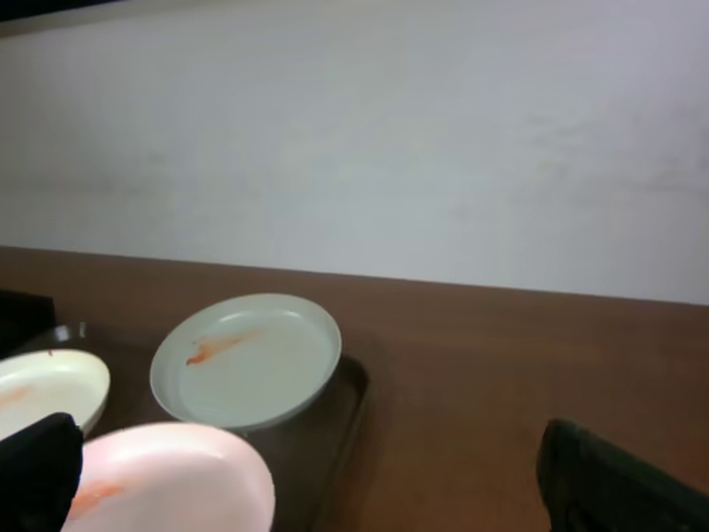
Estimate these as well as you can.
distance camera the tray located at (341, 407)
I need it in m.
0.434 meters
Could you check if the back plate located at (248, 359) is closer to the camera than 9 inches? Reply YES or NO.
NO
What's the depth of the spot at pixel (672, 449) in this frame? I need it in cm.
38.2 centimeters
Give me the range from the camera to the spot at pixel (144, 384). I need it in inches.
18.6 inches
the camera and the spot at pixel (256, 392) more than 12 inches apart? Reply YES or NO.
YES
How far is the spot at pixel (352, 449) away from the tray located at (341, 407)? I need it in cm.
5.0 centimeters
